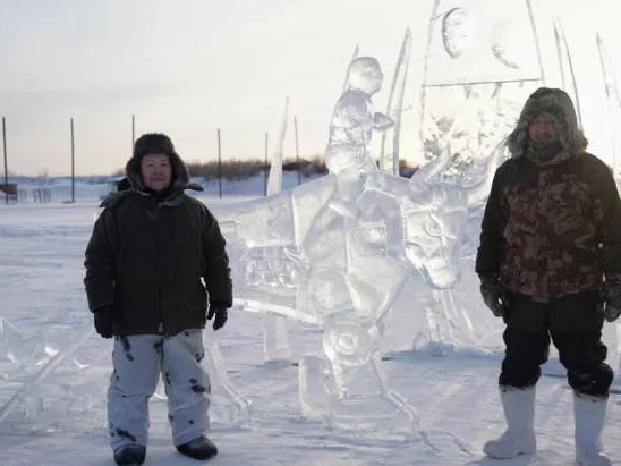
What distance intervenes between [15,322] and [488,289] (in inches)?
197

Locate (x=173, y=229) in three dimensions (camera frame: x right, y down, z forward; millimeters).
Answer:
(-588, -15, 3266)

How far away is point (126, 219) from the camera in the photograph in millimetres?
3239

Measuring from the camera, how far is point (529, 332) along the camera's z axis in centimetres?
323

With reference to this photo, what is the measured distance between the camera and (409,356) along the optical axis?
5.68m

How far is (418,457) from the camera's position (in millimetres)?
3308

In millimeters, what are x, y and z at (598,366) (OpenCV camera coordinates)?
(1179, 547, 3129)

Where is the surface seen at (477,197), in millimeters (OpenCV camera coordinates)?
(1061, -223, 4841)

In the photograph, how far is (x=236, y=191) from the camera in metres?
45.2

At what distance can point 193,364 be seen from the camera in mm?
3343

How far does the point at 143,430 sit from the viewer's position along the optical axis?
325 centimetres

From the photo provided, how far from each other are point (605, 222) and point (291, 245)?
67.6 inches

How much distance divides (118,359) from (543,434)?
2.02 meters

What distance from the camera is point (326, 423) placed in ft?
12.5

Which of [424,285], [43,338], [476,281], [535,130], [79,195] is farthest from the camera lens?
[79,195]

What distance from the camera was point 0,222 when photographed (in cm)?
2071

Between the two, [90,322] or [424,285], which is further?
[424,285]

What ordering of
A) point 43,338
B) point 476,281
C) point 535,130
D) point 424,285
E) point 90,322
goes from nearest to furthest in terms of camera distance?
point 535,130 → point 90,322 → point 43,338 → point 476,281 → point 424,285

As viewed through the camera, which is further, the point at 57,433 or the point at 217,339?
the point at 217,339

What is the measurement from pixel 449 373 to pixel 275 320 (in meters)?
1.30

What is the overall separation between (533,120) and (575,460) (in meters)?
1.45

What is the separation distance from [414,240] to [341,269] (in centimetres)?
41
